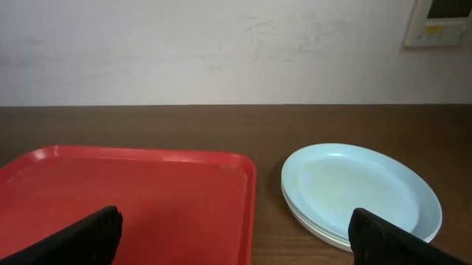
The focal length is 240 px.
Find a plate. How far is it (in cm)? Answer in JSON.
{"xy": [341, 177], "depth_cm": 35.5}
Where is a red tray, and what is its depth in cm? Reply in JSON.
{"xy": [181, 192], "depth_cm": 34.7}
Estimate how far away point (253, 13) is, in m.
0.532
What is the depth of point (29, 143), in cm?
48.9
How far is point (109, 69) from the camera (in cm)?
60.9
